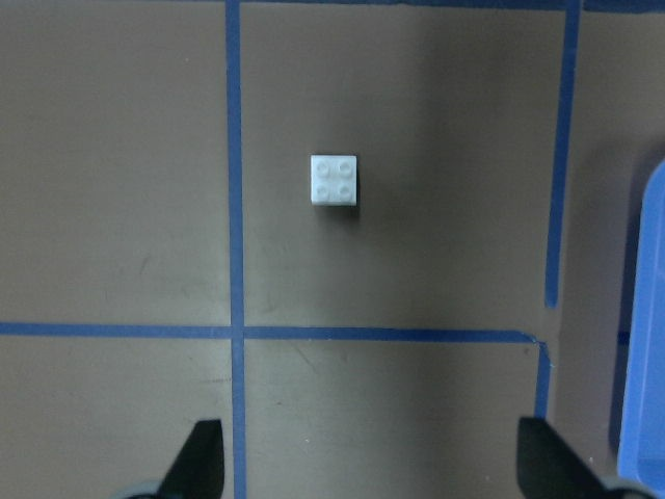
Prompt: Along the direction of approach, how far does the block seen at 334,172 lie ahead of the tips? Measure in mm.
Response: 191

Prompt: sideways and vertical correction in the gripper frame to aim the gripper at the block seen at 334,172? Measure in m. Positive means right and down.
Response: (-0.015, -0.093)

